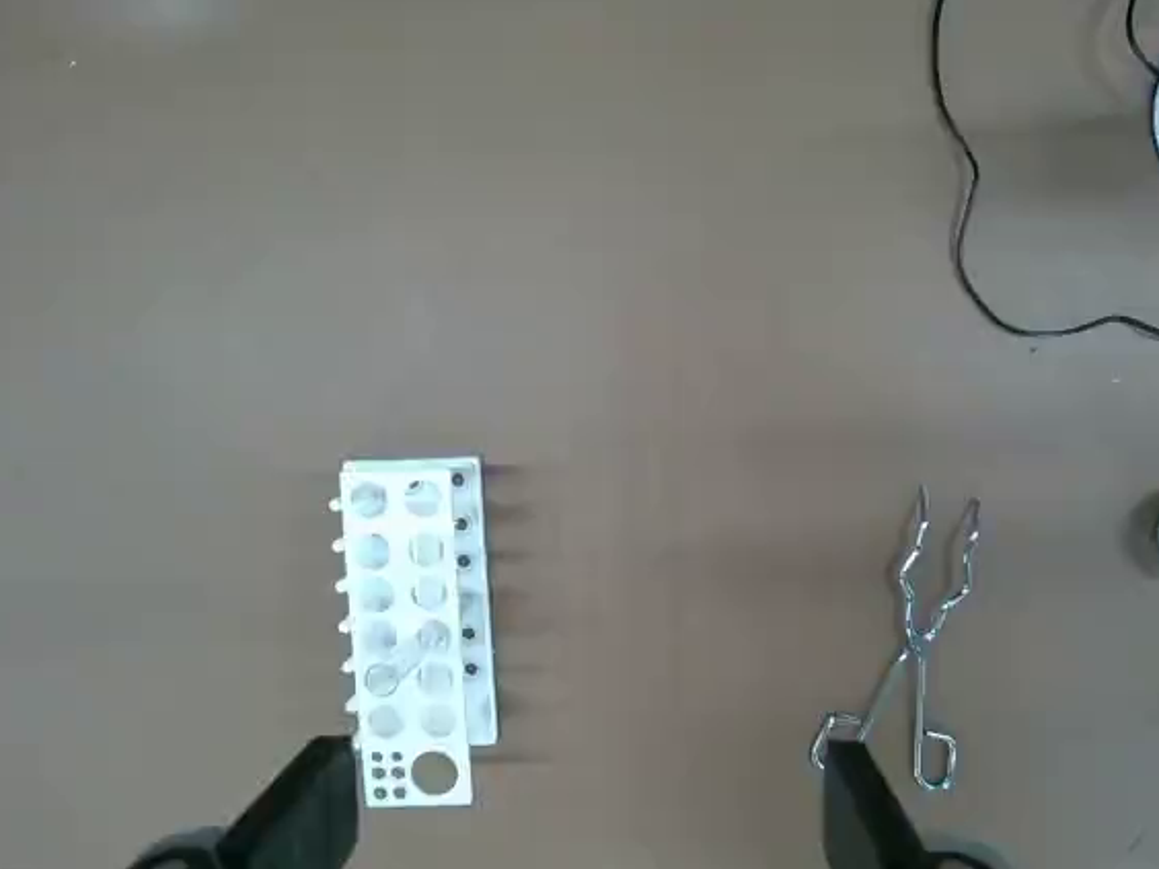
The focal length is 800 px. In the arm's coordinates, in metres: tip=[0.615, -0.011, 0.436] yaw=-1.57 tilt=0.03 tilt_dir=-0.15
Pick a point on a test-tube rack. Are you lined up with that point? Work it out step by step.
Test-tube rack: at (416, 605)
Where the gripper would land: (634, 502)
Offset right in the image: about -0.137 m
Offset up in the image: about -0.054 m
Image right, in the arm's axes = (cos(yaw), sin(yaw)) = (cos(-1.57), sin(-1.57)) = (0.001, -1.000)
Image up, in the arm's axes = (-sin(yaw), cos(yaw)) = (1.000, 0.001)
Move = offset right * image right + offset up * image up = -0.137 * (0.001, -1.000) + (-0.054) * (1.000, 0.001) = (-0.054, 0.137) m
Target = tip + move = (0.615, -0.011) + (-0.054, 0.137) = (0.561, 0.126) m
Distance to move = sqrt((-0.054)^2 + 0.137^2) = 0.147 m
Lined up (within 0.02 m)? 0.147 >= 0.02, so no
